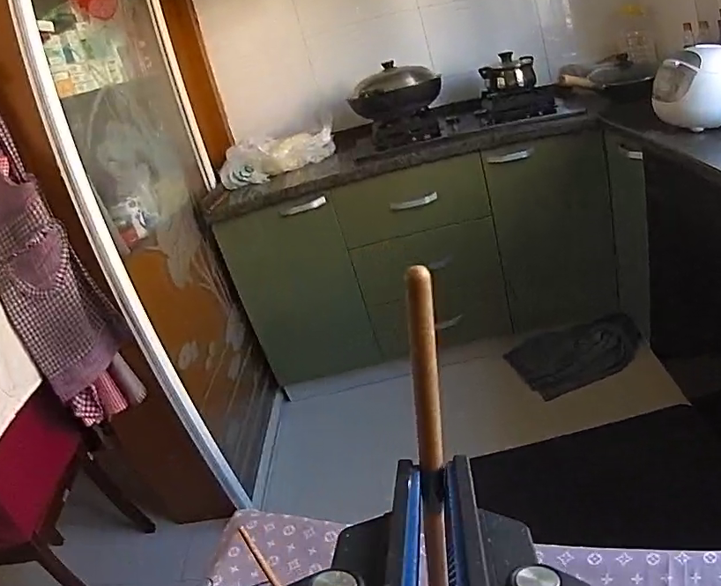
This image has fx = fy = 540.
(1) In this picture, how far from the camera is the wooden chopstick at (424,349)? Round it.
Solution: Approx. 0.1 m
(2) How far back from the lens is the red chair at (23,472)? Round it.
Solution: Approx. 1.1 m
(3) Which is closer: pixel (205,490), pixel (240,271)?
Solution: Pixel (205,490)
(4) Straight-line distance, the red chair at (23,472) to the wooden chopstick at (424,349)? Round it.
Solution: Approx. 1.4 m
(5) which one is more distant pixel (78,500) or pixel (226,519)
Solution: Pixel (78,500)
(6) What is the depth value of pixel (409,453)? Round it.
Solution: Approx. 1.6 m
